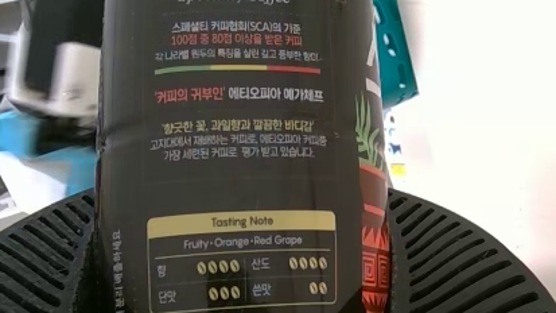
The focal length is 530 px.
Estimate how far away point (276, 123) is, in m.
0.092
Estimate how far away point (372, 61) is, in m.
0.105
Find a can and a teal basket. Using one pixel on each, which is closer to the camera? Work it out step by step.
Can: pixel (244, 240), depth ≈ 8.8 cm
Teal basket: pixel (393, 58), depth ≈ 51.5 cm
Compare the depths: 8.8 < 51.5
Closer: can
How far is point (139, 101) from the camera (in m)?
0.092
